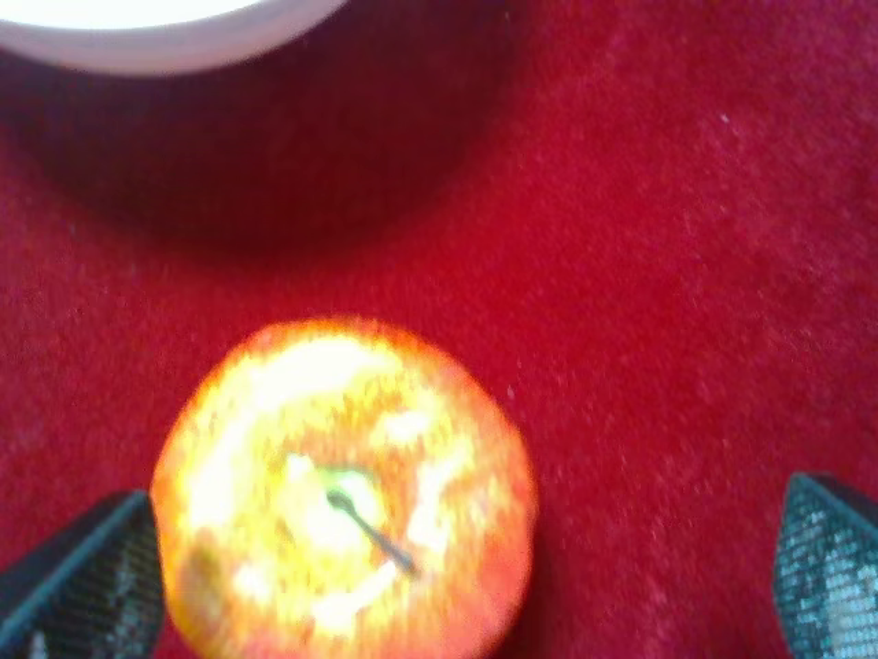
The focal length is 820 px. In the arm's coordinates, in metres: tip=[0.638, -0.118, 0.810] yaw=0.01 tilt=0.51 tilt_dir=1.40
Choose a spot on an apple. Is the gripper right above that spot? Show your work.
Apple: pixel (345, 496)
Spot straight below the gripper: (451, 530)
Offset right in the image ≈ -0.018 m
Offset up in the image ≈ 0.005 m
Image right, in the arm's axes = (cos(yaw), sin(yaw)) = (cos(0.01), sin(0.01)) = (1.000, 0.010)
Image up, in the arm's axes = (-sin(yaw), cos(yaw)) = (-0.010, 1.000)
Move = offset right × image right + offset up × image up = -0.018 × (1.000, 0.010) + 0.005 × (-0.010, 1.000) = (-0.018, 0.005) m
Target = tip + move = (0.638, -0.118) + (-0.018, 0.005) = (0.620, -0.113) m
Distance to move = √((-0.018)² + 0.005²) = 0.019 m
Lined up (within 0.02 m)? 0.019 < 0.02, so yes
